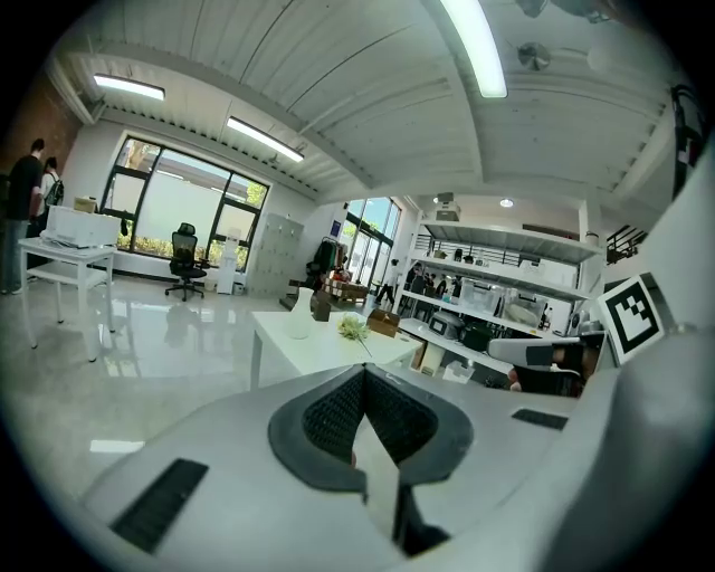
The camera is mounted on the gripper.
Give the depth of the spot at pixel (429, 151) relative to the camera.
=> 70.3 in
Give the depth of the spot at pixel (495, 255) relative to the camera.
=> 192.3 in
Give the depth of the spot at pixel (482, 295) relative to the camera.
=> 55.1 in
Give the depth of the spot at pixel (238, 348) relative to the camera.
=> 59.3 in
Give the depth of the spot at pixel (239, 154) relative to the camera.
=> 96.3 in
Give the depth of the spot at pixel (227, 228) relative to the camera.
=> 118.7 in
